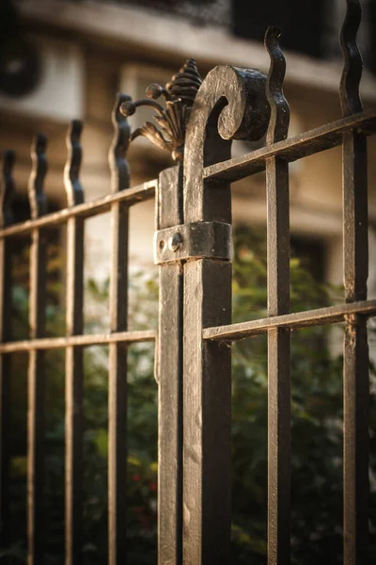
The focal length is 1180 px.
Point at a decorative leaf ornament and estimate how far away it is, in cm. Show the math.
Pixel: (171, 111)
Opposite edges: (154, 144), (191, 59)
Span in the image = sqrt((191 - 154)^2 + (144 - 59)^2) = 93 px
Actual span: about 11.2 cm
Depth = focal length * actual span / span in the image = 1180 * 11.2 / 93 = 142.1 cm
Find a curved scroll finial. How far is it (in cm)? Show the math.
Pixel: (218, 127)
Opposite edges: (184, 219), (244, 69)
Span in the image = sqrt((244 - 184)^2 + (219 - 69)^2) = 162 px
Actual span: about 18.8 cm
Depth = focal length * actual span / span in the image = 1180 * 18.8 / 162 = 136.9 cm
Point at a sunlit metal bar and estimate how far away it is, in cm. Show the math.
Pixel: (72, 354)
Opposite edges: (72, 561), (76, 121)
Span in the image = sqrt((76 - 72)^2 + (561 - 121)^2) = 440 px
Actual span: about 60.8 cm
Depth = focal length * actual span / span in the image = 1180 * 60.8 / 440 = 163.1 cm
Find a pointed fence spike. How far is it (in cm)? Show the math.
Pixel: (276, 88)
Opposite edges: (273, 25), (278, 140)
Span in the image = sqrt((278 - 273)^2 + (140 - 25)^2) = 115 px
Actual span: about 12.5 cm
Depth = focal length * actual span / span in the image = 1180 * 12.5 / 115 = 128.3 cm
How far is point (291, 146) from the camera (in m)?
1.259
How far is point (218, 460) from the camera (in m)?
1.359
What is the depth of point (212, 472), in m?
1.354
